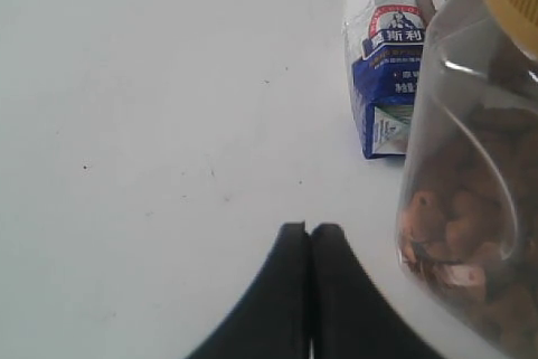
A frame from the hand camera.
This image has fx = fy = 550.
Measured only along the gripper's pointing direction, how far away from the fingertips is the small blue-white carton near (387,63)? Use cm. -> approximately 14.4 cm
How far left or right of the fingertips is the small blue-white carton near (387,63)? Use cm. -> right: 3.7 cm
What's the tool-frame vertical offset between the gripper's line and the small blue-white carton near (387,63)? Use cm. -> up: 0.6 cm
